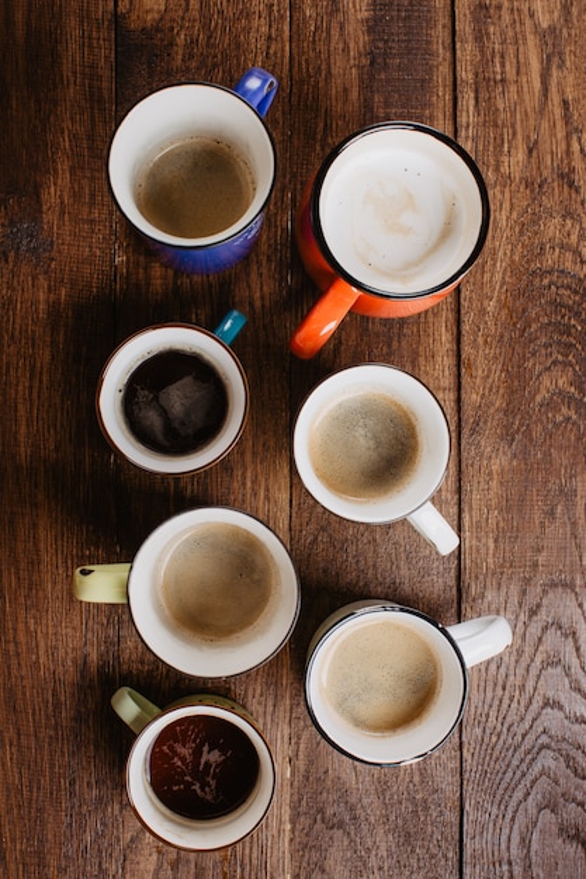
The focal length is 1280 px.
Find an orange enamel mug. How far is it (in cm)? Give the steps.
Position in the image: (387, 226)
Opposite edges: (297, 355), (451, 139)
Size in the image = √((451 - 297)² + (355 - 139)²) = 265 px
Real size ≈ 13.7 cm
Depth = focal length · real size / size in the image = 1280 · 13.7 / 265 = 66.2 cm
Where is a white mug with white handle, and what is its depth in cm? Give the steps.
Position in the image: (394, 678)
Opposite edges: (309, 712), (510, 631)
Size in the image = √((510 - 309)² + (712 - 631)²) = 217 px
Real size ≈ 11.2 cm
Depth = focal length · real size / size in the image = 1280 · 11.2 / 217 = 66.1 cm
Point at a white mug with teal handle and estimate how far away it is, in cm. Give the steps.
Position in the image: (174, 396)
Opposite edges: (122, 457), (243, 316)
Size in the image = √((243 - 122)² + (457 - 316)²) = 186 px
Real size ≈ 9.4 cm
Depth = focal length · real size / size in the image = 1280 · 9.4 / 186 = 64.7 cm
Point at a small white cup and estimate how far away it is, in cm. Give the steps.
Position in the image: (211, 586)
Opposite edges: (73, 577), (298, 603)
Size in the image = √((298 - 73)² + (603 - 577)²) = 226 px
Real size ≈ 11.4 cm
Depth = focal length · real size / size in the image = 1280 · 11.4 / 226 = 64.6 cm
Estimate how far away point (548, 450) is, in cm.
68.7
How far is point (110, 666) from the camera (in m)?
0.676
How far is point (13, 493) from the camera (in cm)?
67.4
